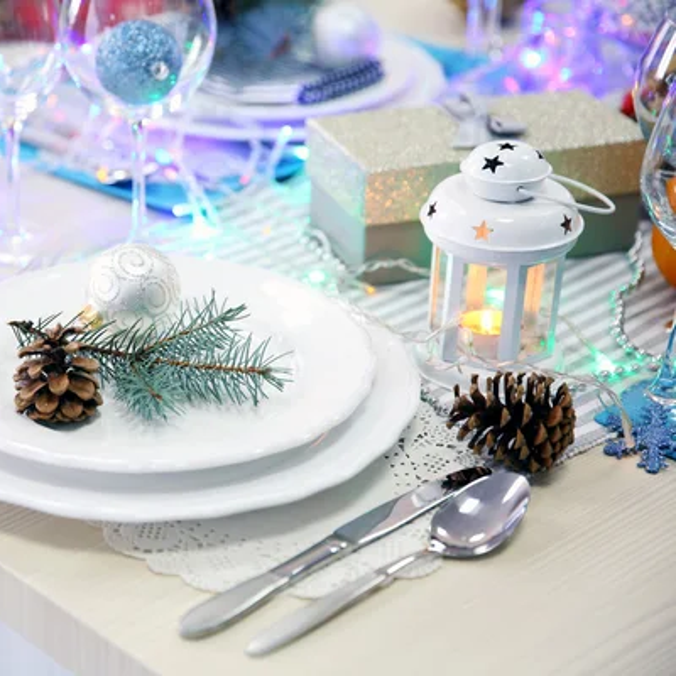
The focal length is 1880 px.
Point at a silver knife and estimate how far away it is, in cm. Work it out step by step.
Pixel: (325, 555)
Endpoints: (179, 632), (480, 467)
Apparent span = sqrt((480 - 179)^2 + (632 - 467)^2) = 343 px
Actual span: about 16.2 cm
Distance = focal length * actual span / apparent span = 1880 * 16.2 / 343 = 88.8 cm
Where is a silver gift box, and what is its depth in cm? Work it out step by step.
Pixel: (425, 156)
Endpoints: (313, 186), (641, 152)
Apparent span = sqrt((641 - 313)^2 + (186 - 152)^2) = 330 px
Actual span: about 20.9 cm
Distance = focal length * actual span / apparent span = 1880 * 20.9 / 330 = 119.1 cm
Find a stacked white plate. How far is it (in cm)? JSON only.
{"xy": [132, 452], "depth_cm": 91.2}
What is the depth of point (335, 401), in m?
0.948
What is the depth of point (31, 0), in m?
1.173
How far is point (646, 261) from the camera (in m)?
1.216
